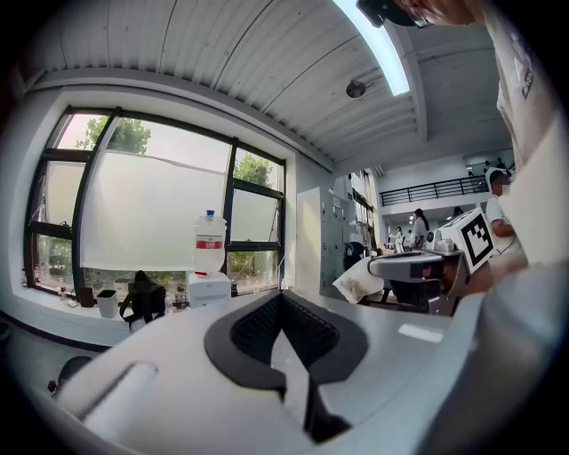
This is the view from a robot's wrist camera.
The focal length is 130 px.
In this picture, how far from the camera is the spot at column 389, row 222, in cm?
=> 645.1 centimeters
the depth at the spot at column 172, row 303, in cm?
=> 105.5 centimeters
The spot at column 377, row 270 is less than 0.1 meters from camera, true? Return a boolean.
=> False
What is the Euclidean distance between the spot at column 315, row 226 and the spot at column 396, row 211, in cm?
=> 682.6 centimeters
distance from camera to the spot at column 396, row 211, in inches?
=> 225.7 inches
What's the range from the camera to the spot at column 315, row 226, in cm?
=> 168.7 centimeters
